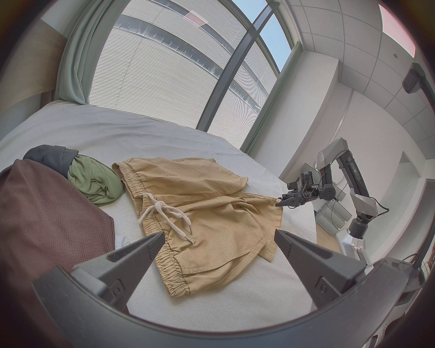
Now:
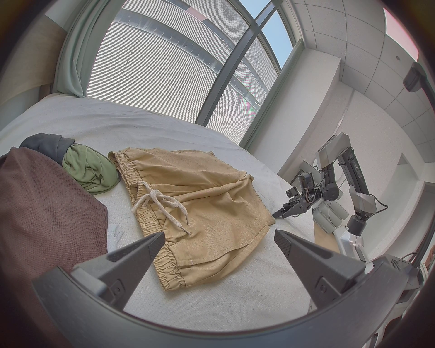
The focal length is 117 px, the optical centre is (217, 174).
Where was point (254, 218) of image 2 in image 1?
[255, 227]
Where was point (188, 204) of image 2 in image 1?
[191, 213]
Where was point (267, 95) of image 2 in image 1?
[267, 98]
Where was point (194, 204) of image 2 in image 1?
[197, 214]
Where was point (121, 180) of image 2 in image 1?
[126, 191]
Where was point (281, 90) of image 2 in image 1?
[281, 93]
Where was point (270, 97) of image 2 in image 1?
[270, 100]
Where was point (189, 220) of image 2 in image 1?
[193, 229]
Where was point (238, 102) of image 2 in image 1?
[239, 105]
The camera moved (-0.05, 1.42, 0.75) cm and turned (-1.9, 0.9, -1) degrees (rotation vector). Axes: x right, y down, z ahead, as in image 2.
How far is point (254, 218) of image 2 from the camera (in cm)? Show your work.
Match in image 1: (255, 227)
Lens distortion: small
Corrected for the turn = (255, 227) rotated by (1.9, -0.9, 1) degrees = (252, 223)
Disparity in y = 223 - 218 = 5 px, too small to triangulate
Depth by eye ≈ 28.5 cm
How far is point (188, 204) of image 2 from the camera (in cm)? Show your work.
Match in image 1: (191, 213)
Lens distortion: small
Corrected for the turn = (191, 213) rotated by (1.9, -0.9, 1) degrees = (189, 208)
Disparity in y = 208 - 204 = 4 px, too small to triangulate
Depth by eye ≈ 23.9 cm
